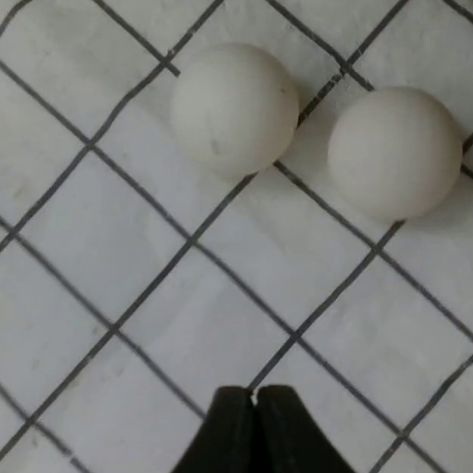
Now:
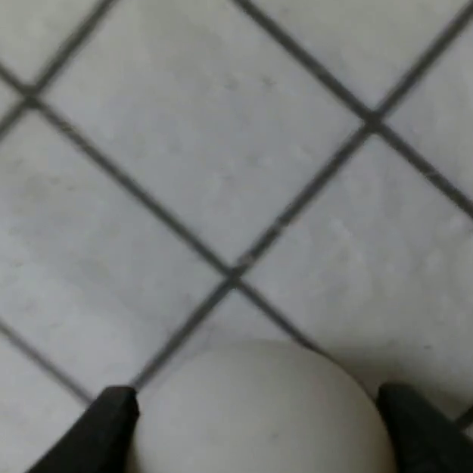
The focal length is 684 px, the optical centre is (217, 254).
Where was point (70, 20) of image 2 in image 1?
out of view
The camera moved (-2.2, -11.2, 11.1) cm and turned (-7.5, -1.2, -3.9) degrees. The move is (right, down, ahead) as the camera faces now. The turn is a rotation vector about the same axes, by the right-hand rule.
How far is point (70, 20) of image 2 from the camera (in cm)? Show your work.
Match in image 1: out of view, so can't triangulate
Depth by eye ~ 13.8 cm
